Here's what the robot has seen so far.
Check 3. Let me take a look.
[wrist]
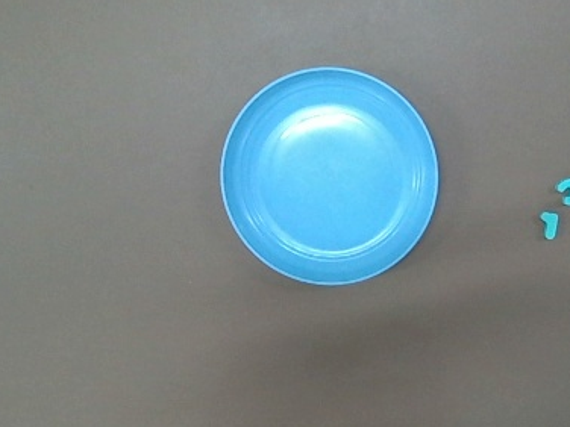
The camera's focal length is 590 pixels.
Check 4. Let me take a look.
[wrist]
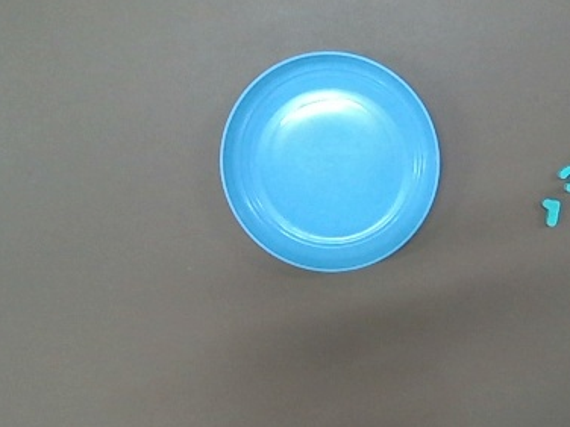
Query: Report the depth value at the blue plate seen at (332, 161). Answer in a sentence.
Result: It's about 21.6 in away.
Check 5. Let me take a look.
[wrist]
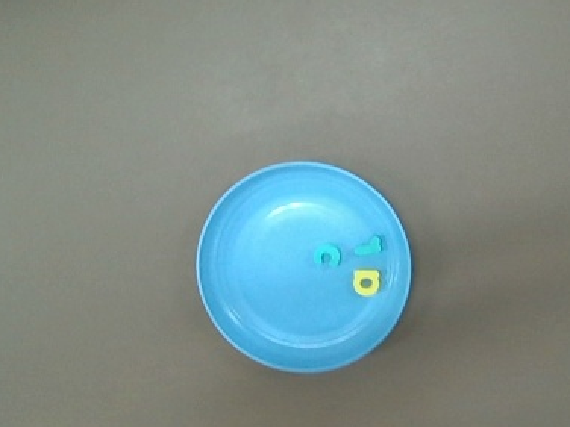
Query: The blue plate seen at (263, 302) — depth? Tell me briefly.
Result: Depth: 22.3 in.
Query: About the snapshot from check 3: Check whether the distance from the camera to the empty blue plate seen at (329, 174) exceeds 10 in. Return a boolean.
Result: True
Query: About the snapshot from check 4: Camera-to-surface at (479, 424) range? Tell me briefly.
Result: Depth: 22.7 in.
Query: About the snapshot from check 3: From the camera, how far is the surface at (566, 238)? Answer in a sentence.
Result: That's 21.1 in.
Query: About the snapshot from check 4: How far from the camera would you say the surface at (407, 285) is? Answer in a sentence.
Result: I'd estimate 22.2 in.
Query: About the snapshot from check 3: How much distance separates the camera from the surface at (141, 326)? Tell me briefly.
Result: Maybe 23.8 in.
